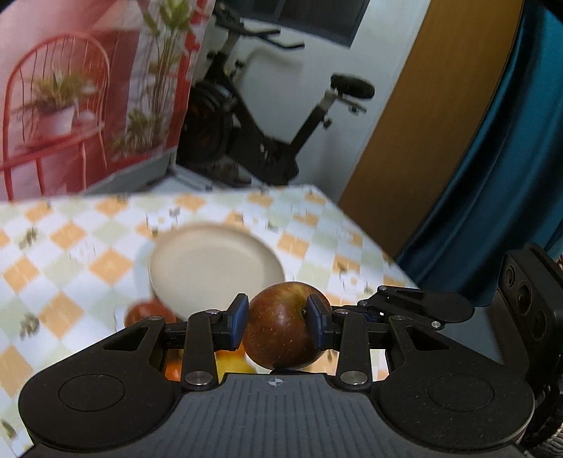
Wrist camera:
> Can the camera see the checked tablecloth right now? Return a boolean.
True
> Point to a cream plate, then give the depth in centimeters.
x=215, y=261, 38.9cm
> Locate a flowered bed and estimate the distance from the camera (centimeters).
Not found.
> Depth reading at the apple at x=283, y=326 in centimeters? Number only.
14.3
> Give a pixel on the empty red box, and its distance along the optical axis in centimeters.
Empty red box not visible.
